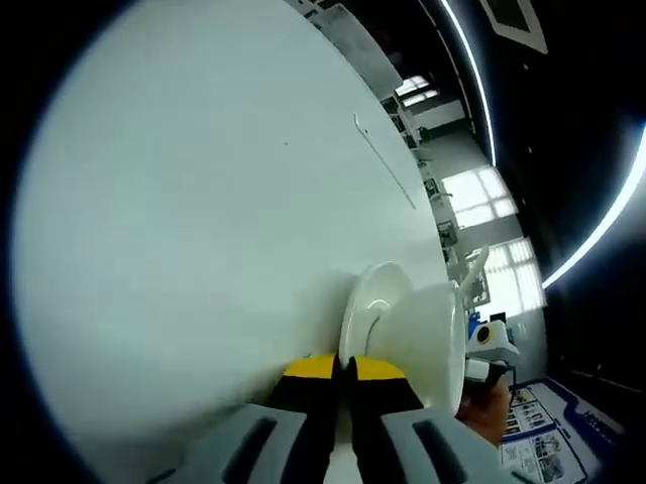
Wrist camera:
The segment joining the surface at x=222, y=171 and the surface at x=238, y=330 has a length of 7.8 cm.
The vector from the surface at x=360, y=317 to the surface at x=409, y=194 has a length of 44.4 cm.
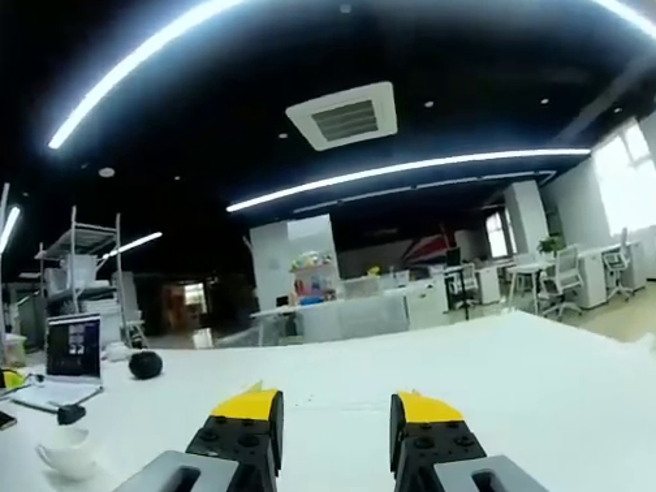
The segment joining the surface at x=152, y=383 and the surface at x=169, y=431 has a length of 40.0 cm.
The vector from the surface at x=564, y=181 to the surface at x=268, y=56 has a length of 615.2 cm.
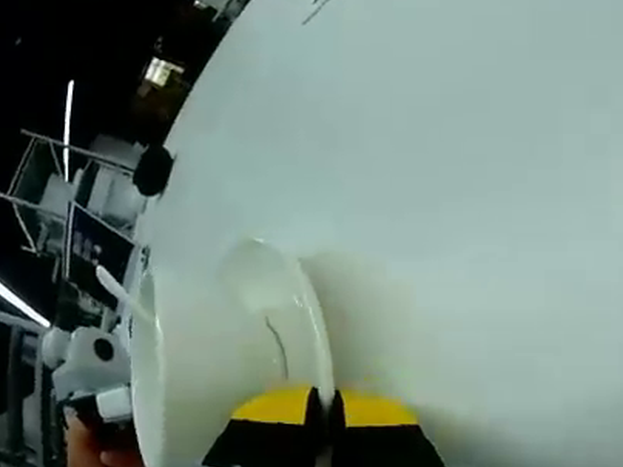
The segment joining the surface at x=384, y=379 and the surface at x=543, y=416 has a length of 6.5 cm.
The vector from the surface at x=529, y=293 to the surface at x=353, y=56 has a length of 19.0 cm.
